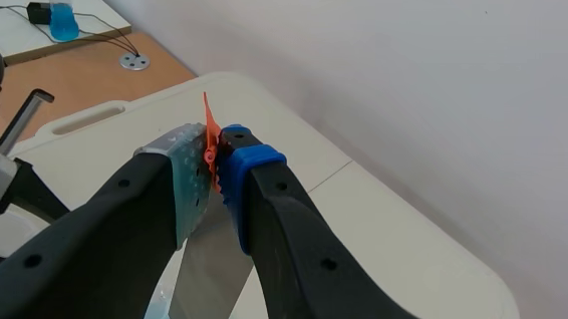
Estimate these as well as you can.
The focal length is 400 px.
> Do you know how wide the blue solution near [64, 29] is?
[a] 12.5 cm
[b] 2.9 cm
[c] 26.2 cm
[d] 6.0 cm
d
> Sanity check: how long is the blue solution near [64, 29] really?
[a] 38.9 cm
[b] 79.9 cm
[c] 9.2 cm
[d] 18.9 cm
c
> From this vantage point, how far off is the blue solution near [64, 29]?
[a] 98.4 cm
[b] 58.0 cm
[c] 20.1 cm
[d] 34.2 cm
a
